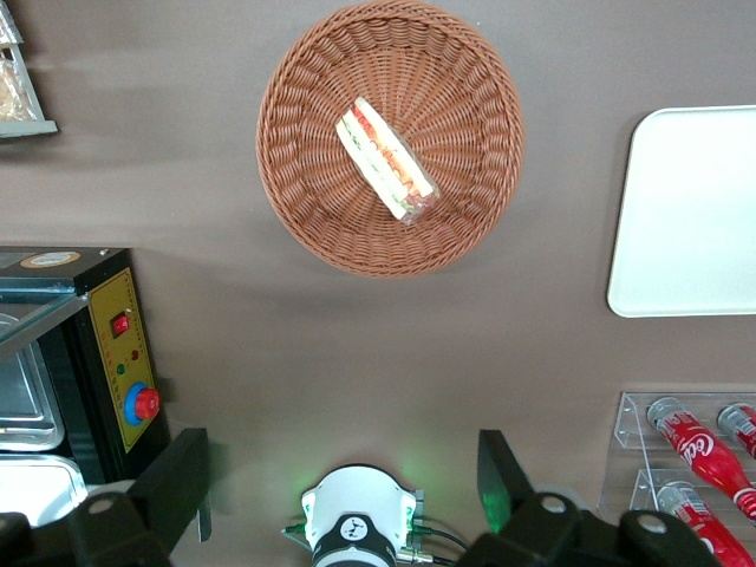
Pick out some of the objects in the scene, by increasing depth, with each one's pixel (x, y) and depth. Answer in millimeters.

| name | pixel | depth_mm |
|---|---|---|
| plastic wrapped food | [384, 160] | 471 |
| brown wicker basket | [429, 73] | 508 |
| metal tray | [30, 418] | 572 |
| red soda bottle | [712, 461] | 586 |
| white tray | [685, 245] | 588 |
| metal tray | [44, 488] | 595 |
| red soda bottle | [680, 499] | 649 |
| clear acrylic rack | [639, 462] | 722 |

